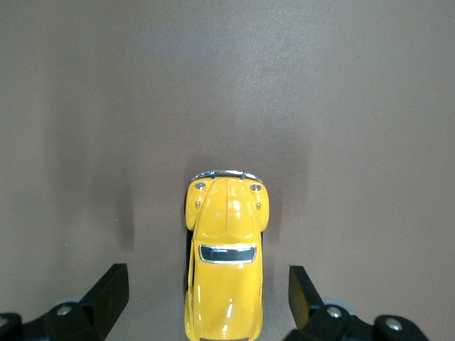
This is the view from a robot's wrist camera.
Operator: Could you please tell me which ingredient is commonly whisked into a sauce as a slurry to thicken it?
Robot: Cornstarch mixed with water
Operator: Which way should you move, and how far in each direction, so you point directly at the car at <225, 263>, in cm?
Robot: In the wrist camera view, aligning the jaws with the car at <225, 263> takes a move of 0.9 centimetres right and 1.7 centimetres up.
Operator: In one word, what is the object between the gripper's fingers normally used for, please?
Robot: Playing
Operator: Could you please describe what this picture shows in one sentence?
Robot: A yellow toy car with a rounded, vintage shape sits on a plain grey surface, with two black gripper fingers at the bottom corners of the view.
Operator: What's the distance to the car at <225, 263> from the camera position, in cm?
Robot: The scene depth at the car at <225, 263> is 13.6 centimetres.
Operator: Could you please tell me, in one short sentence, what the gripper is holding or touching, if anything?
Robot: The gripper's fingers are open and do not appear to be holding anything.
